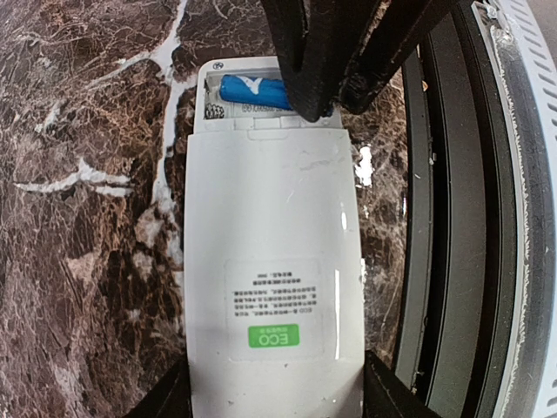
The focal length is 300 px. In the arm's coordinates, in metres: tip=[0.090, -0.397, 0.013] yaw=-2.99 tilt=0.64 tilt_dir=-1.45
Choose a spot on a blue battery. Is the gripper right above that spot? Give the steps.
Blue battery: at (238, 89)
Spot straight below the gripper: (278, 368)
Gap right in the picture ≈ -0.012 m
Gap up in the picture ≈ 0.097 m
Picture right, in the arm's axes = (cos(yaw), sin(yaw)) = (cos(-2.99), sin(-2.99)) = (-0.989, -0.151)
Picture up, in the arm's axes = (-sin(yaw), cos(yaw)) = (0.151, -0.989)
Move = gap right × picture right + gap up × picture up = -0.012 × (-0.989, -0.151) + 0.097 × (0.151, -0.989) = (0.027, -0.094) m
New position = tip + move = (0.090, -0.397) + (0.027, -0.094) = (0.117, -0.491) m
Length of the move = √(0.027² + (-0.094)²) = 0.098 m
Lined up (within 0.02 m)? 0.098 ≥ 0.02, so no
